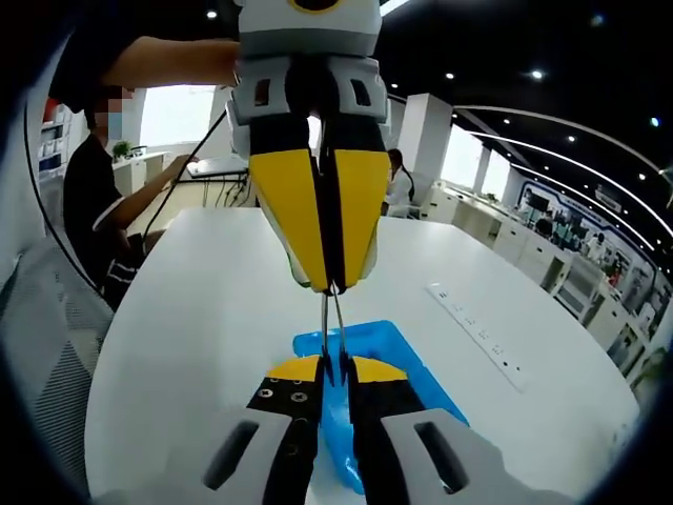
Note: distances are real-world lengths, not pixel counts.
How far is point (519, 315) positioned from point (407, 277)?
32.7cm

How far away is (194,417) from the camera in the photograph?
14.2 centimetres

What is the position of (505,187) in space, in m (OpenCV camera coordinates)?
(4.963, -2.074, 4.986)

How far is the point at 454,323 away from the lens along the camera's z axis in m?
0.35

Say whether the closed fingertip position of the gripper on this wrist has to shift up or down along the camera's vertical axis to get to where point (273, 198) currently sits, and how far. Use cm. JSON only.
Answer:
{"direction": "up", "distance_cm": 8.1}

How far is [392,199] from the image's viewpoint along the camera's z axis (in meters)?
2.21

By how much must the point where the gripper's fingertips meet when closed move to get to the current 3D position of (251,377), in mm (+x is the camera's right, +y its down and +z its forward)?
(-99, 70, 82)

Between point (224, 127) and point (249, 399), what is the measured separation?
4.45m

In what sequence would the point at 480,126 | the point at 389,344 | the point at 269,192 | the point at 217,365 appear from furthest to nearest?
the point at 480,126 > the point at 389,344 > the point at 217,365 > the point at 269,192

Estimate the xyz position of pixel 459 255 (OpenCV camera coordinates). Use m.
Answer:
(0.407, -0.009, 0.670)

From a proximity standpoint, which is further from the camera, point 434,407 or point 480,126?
point 480,126

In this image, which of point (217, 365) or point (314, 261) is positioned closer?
point (314, 261)

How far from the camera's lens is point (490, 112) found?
286.6cm

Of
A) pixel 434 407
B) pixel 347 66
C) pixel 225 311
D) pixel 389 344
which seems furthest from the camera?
pixel 225 311

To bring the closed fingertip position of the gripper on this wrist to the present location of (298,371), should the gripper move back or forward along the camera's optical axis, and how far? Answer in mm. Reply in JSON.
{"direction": "back", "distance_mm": 39}

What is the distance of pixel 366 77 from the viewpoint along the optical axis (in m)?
0.09

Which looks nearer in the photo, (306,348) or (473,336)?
(306,348)

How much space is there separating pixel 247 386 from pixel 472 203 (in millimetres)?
3272

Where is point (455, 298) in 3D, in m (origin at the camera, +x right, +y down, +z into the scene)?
(0.257, 0.088, 0.431)

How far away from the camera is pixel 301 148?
0.07 metres

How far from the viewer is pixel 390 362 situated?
0.25 meters

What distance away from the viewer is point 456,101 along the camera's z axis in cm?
303.7

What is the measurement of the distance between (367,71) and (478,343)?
1.339 ft

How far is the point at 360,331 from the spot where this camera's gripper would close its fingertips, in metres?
0.13

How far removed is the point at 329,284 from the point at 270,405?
0.157ft

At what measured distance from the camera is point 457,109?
3.41 meters

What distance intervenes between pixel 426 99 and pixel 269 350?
4.50m
